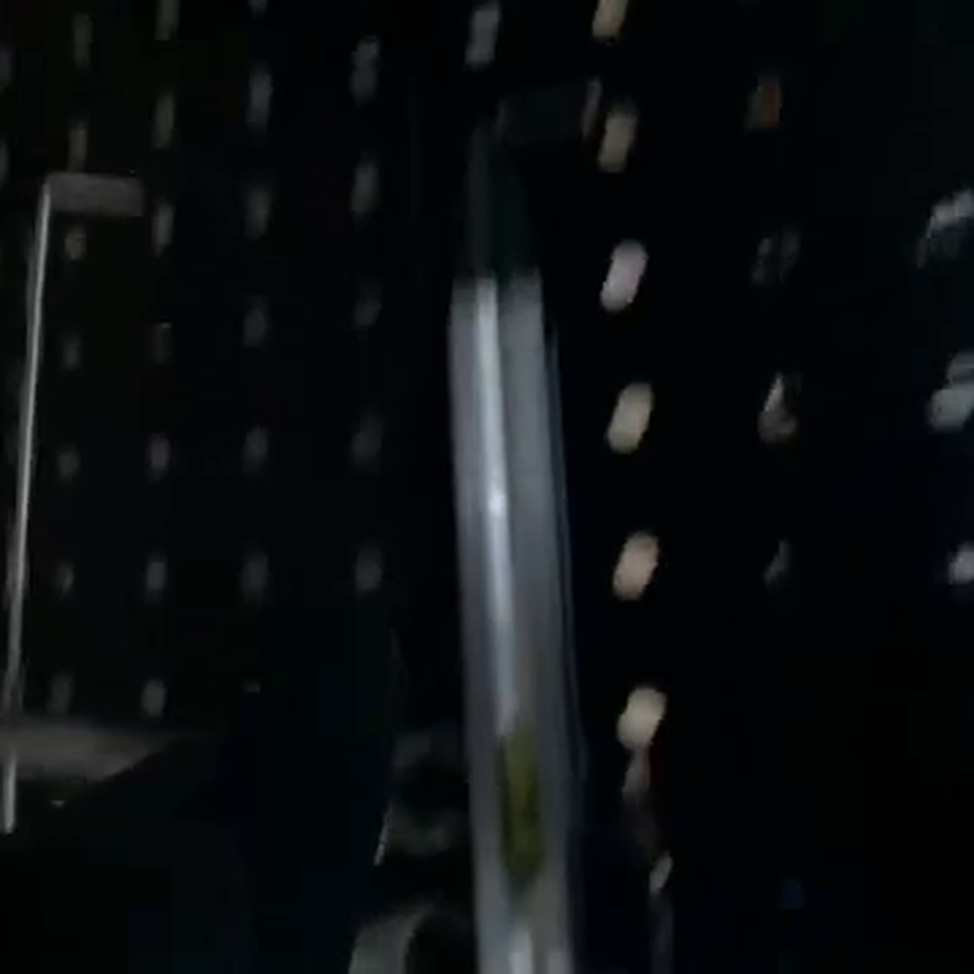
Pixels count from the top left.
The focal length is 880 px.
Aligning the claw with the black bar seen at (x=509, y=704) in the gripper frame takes 0.2 in left and 1.0 in down.
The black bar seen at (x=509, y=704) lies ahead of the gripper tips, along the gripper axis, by 1.0 in.
